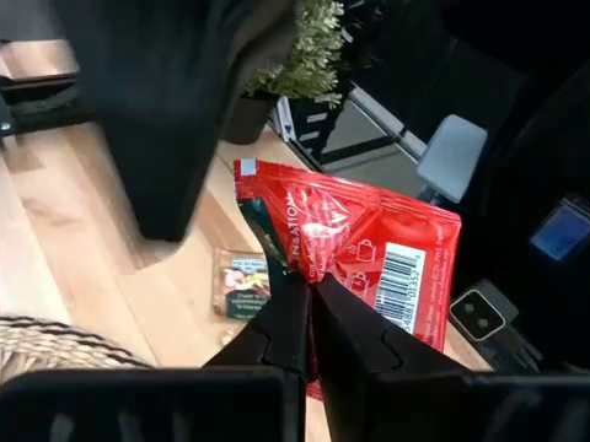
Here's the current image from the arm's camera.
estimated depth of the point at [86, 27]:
8.5 centimeters
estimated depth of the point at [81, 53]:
8.6 centimeters
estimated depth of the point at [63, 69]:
49.4 centimeters
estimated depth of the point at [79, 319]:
30.9 centimeters
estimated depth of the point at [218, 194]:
44.6 centimeters
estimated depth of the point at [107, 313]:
32.0 centimeters
